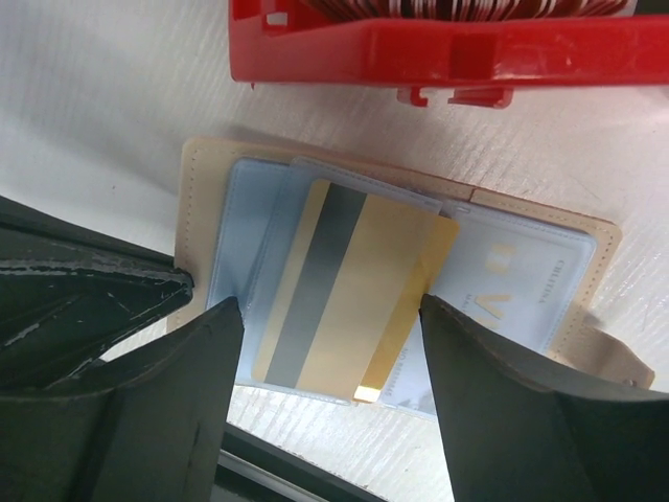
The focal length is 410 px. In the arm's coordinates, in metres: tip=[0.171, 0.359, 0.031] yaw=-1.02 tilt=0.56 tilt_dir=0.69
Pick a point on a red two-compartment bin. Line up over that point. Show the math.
Red two-compartment bin: at (284, 42)
Where the gripper would land: (332, 295)
Gap right in the picture ≈ -0.007 m
Gap up in the picture ≈ 0.081 m
Picture right, in the arm's axes = (cos(yaw), sin(yaw)) = (cos(-1.02), sin(-1.02)) = (0.523, -0.852)
Picture up, in the arm's axes = (-sin(yaw), cos(yaw)) = (0.852, 0.523)
Move = gap right · picture right + gap up · picture up = -0.007 · (0.523, -0.852) + 0.081 · (0.852, 0.523) = (0.065, 0.048) m
Target = tip + move = (0.171, 0.359) + (0.065, 0.048) = (0.236, 0.407) m
Distance to move = √(0.065² + 0.048²) = 0.081 m
Lined up to begin with (within 0.02 m)? 0.081 ≥ 0.02, so no
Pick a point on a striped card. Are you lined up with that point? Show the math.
Striped card: at (368, 253)
Where the gripper would land: (332, 295)
Gap right in the picture ≈ 0.013 m
Gap up in the picture ≈ 0.017 m
Picture right, in the arm's axes = (cos(yaw), sin(yaw)) = (cos(-1.02), sin(-1.02)) = (0.523, -0.852)
Picture up, in the arm's axes = (-sin(yaw), cos(yaw)) = (0.852, 0.523)
Move = gap right · picture right + gap up · picture up = 0.013 · (0.523, -0.852) + 0.017 · (0.852, 0.523) = (0.021, -0.002) m
Target = tip + move = (0.171, 0.359) + (0.021, -0.002) = (0.192, 0.357) m
Distance to move = √(0.021² + (-0.002)²) = 0.021 m
Lined up (within 0.02 m)? 0.021 ≥ 0.02, so no
